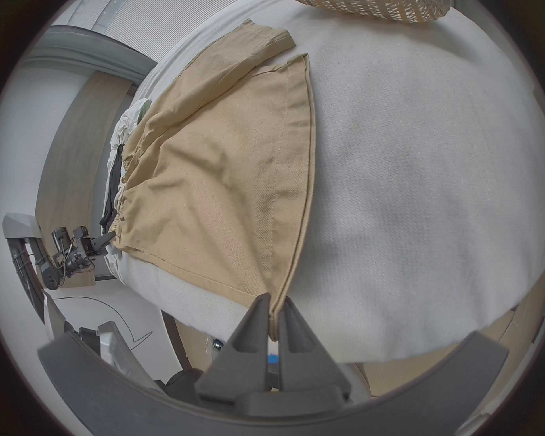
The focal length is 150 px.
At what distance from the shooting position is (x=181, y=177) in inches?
6.34

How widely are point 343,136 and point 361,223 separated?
64 mm

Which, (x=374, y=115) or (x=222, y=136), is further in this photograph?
(x=222, y=136)

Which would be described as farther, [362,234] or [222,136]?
[222,136]

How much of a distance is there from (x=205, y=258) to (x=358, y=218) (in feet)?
0.46

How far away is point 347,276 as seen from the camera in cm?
9.1

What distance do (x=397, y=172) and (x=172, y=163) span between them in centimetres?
25.0

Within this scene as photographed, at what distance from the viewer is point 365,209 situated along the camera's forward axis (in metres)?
0.09

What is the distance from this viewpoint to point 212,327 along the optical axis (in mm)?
146

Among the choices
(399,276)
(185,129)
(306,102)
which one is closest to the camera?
(399,276)

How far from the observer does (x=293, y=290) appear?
107 millimetres

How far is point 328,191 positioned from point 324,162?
21 mm

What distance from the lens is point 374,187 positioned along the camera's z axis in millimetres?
84

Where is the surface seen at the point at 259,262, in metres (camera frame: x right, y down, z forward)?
(-0.010, 0.036, 0.116)

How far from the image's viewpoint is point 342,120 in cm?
9.2

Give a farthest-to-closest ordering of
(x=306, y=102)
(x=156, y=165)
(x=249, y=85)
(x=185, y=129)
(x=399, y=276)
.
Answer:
(x=156, y=165) > (x=185, y=129) > (x=249, y=85) > (x=306, y=102) > (x=399, y=276)

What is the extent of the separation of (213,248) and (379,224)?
13.9 centimetres

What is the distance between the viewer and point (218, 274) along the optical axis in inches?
5.22

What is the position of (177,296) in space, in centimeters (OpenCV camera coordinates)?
(-14.0, 11.6, 17.9)

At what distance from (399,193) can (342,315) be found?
3.73 inches

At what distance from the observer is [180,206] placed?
160mm

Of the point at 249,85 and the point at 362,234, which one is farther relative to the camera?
the point at 249,85

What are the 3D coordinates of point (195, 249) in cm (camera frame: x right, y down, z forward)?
(-8.3, 3.3, 14.7)
